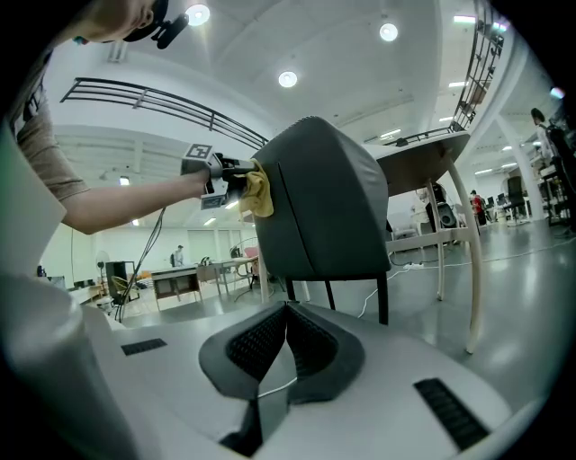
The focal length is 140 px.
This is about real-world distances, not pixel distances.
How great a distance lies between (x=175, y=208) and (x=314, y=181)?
5.87 meters

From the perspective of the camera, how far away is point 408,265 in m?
1.37

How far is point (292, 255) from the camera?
39.4 centimetres

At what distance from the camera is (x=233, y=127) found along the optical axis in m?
2.66

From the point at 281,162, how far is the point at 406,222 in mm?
3671

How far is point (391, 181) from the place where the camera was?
513 mm

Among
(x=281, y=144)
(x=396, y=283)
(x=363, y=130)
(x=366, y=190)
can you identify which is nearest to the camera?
(x=366, y=190)

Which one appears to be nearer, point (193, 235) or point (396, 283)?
point (396, 283)

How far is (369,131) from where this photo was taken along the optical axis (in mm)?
5796

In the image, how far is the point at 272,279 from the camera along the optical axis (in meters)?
2.14

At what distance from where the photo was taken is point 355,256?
29.0 centimetres

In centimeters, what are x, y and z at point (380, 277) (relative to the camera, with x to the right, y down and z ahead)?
(24.8, 11.7, 31.4)

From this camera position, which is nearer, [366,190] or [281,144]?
[366,190]

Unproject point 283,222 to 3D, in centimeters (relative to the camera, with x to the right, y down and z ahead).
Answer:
(-1.2, -3.1, 38.0)

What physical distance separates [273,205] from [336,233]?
192mm

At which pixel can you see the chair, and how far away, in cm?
(325, 201), 29.8 cm

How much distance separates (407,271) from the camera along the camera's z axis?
1.21 meters

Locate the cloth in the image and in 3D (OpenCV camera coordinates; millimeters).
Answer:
(258,194), at (-83, -112, 378)

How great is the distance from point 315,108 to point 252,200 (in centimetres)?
689.7
